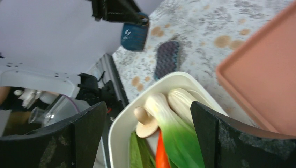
From the viewpoint of this photo, the white tub at pixel (120, 122) is 41.4 centimetres away.
Along the tool axis, the mug at pixel (134, 36) sits beyond the tool tip by 22.7 centimetres.
The off-center distance of the white tub at pixel (120, 122) from the gripper centerline is 7.8 centimetres left.
